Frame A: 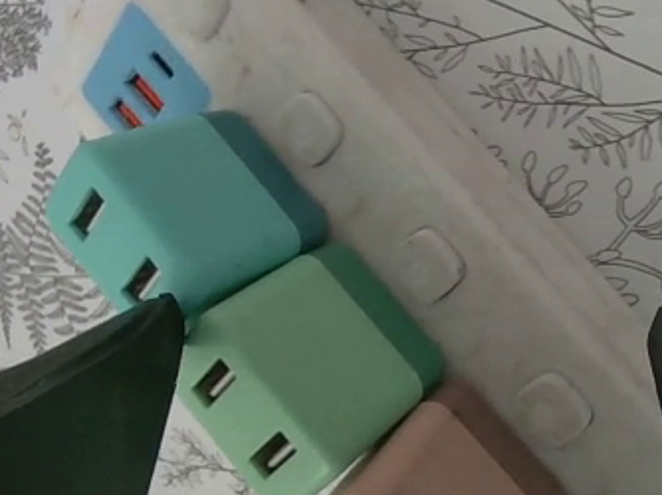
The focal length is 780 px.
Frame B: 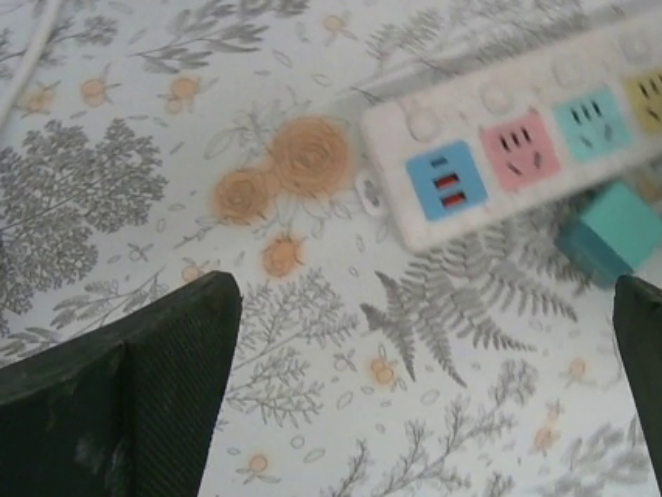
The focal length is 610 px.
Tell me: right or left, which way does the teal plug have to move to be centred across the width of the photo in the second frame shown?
left
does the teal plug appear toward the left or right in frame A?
left
